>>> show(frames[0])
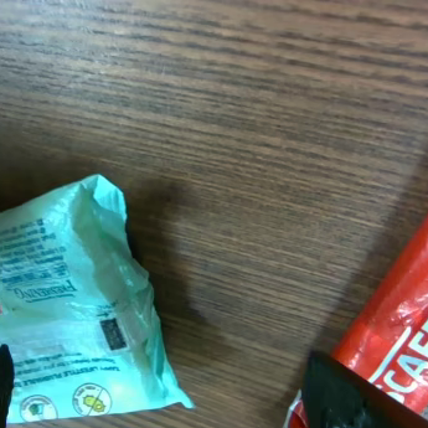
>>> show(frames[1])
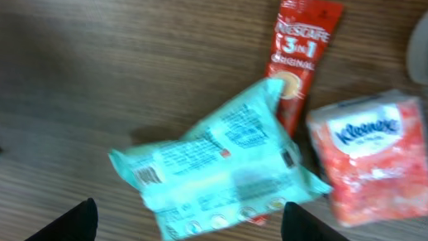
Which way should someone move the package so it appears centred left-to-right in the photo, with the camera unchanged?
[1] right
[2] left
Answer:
2
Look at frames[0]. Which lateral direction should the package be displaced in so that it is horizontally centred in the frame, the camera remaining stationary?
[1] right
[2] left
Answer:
1
